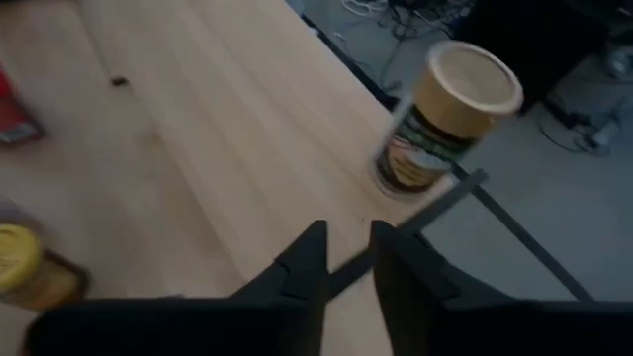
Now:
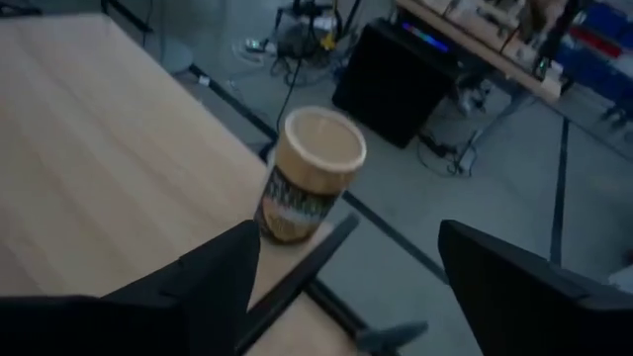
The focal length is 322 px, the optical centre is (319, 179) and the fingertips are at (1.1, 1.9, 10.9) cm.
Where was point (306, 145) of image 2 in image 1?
[451, 81]
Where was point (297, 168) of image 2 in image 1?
[437, 106]
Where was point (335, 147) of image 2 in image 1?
[484, 85]
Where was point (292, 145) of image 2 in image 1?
[438, 80]
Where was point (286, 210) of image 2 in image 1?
[415, 152]
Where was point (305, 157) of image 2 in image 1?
[450, 93]
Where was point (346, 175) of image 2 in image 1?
[494, 117]
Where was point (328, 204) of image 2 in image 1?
[462, 151]
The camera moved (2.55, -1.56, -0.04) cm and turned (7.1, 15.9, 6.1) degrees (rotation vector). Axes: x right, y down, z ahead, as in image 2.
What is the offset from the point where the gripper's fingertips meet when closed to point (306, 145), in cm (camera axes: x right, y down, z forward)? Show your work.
Match in image 1: (451, 81)
Lens distortion: small
Without the rotation = (451, 81) rotated by (-7.1, -15.9, -6.1) degrees = (345, 121)
Disparity in x = 345 - 306 = 39 px
Pixels from centre = 345 - 319 = 26 px
Depth = (focal length × move right - pixels from centre × move ahead) / disparity = (322 × 2.55 - 26 × (-0.04)) / 39 = (821.1 - (-1.04)) / 39 = 822.14 / 39 = 21.1 cm
Right of the camera = (x - centre x) × depth / focal length = (306 - 319) × 21.1 / 322 = -0.9 cm
Down from the camera = (y - centre y) × depth / focal length = (145 - 179) × 21.1 / 322 = -2.2 cm
From the fingertips = (right, down, depth) - fingertips = (-0.9, -2.2, 21.1) - (1.1, 1.9, 10.9) = (-2.0, -4.1, 10.2) cm
Between the fingers? no
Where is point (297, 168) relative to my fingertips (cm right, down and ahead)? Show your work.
Match in image 1: (437, 106)
Lens distortion: small
Without the rotation = (437, 106) rotated by (-7.1, -15.9, -6.1) degrees = (336, 143)
Disparity in x = 336 - 297 = 39 px
Pixels from centre = 336 - 319 = 17 px
Depth = (focal length × move right - pixels from centre × move ahead) / disparity = (322 × 2.55 - 17 × (-0.04)) / 39 = (821.1 - (-0.68)) / 39 = 821.78 / 39 = 21.1 cm
Right of the camera = (x - centre x) × depth / focal length = (297 - 319) × 21.1 / 322 = -1.4 cm
Down from the camera = (y - centre y) × depth / focal length = (168 - 179) × 21.1 / 322 = -0.7 cm
From the fingertips = (right, down, depth) - fingertips = (-1.4, -0.7, 21.1) - (1.1, 1.9, 10.9) = (-2.5, -2.6, 10.2) cm
Between the fingers? no
